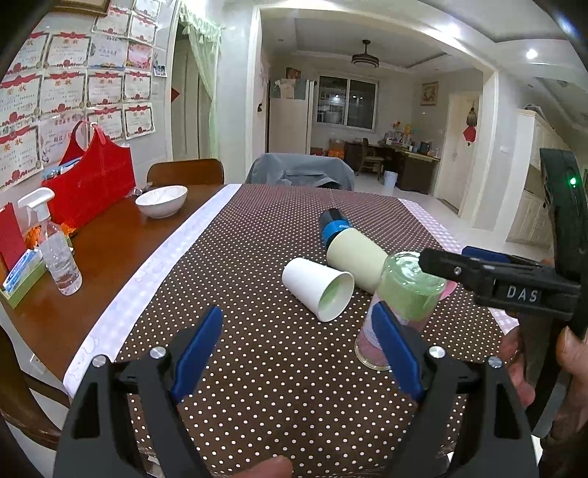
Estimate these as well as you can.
<question>Let me know the depth of the surface at (339,293). In meters, please. Digits only.</question>
<answer>0.32</answer>
<question>Let me know the depth of the surface at (289,57). In meters, please. Digits only.</question>
<answer>3.50</answer>
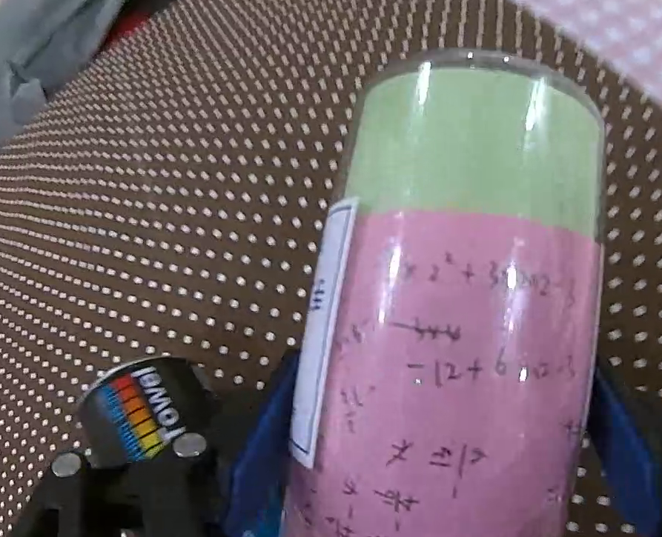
<question>Let me know the depth of the surface at (526,387). In meters, please. Digits only.</question>
<answer>0.07</answer>
<question>Let me know the depth of the surface at (308,93). In meters, please. Digits only.</question>
<answer>0.27</answer>
